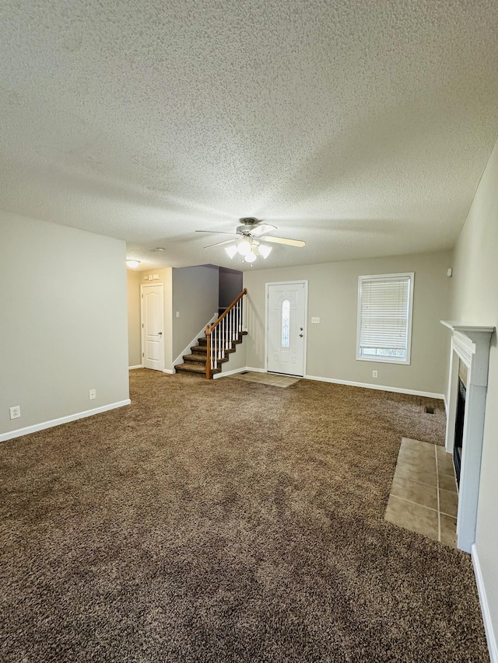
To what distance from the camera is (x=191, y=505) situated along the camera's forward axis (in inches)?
84.0

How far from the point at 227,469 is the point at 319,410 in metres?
2.03

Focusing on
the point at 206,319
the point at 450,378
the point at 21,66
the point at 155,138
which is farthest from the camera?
the point at 206,319

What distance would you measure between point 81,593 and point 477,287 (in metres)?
3.10

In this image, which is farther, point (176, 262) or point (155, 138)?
point (176, 262)

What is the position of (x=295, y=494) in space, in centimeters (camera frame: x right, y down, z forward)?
(37, 129, 227)

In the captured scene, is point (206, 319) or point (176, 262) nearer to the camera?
point (176, 262)

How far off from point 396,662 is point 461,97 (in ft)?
8.25

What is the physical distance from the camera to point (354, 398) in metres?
4.78

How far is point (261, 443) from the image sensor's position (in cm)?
316

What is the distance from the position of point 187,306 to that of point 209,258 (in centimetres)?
193

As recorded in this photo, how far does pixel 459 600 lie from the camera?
1438 mm

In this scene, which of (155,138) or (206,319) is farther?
(206,319)

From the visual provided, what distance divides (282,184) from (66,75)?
4.93 ft

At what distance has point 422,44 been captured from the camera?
111 centimetres

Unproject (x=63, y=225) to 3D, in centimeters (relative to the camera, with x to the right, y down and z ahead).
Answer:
(-228, -130, 353)

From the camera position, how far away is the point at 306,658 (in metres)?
1.18

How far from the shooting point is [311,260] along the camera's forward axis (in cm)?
548

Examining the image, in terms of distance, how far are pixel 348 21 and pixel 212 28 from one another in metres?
0.49

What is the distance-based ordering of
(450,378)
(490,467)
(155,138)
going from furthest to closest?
(450,378) → (155,138) → (490,467)

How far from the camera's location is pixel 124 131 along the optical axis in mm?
1684

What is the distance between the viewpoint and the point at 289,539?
1828 mm

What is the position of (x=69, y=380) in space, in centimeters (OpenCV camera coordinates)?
(-231, 63, 370)
